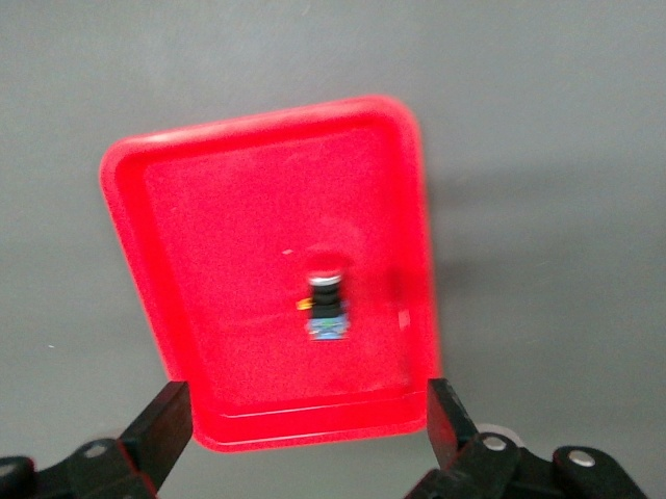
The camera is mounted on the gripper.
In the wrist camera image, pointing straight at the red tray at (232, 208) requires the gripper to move up.
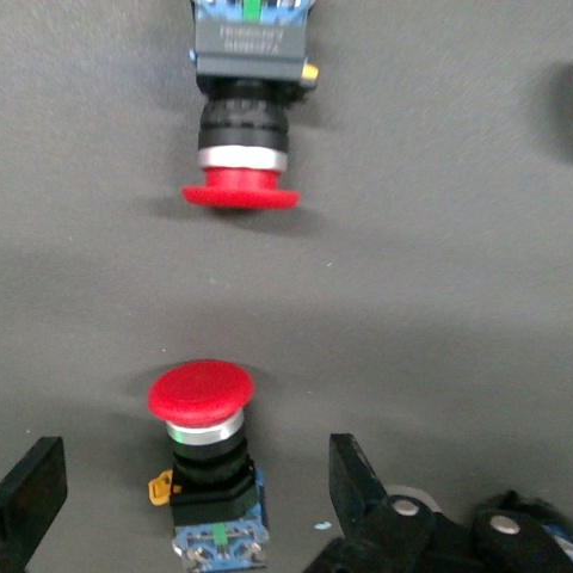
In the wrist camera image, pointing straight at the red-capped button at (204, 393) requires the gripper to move up.
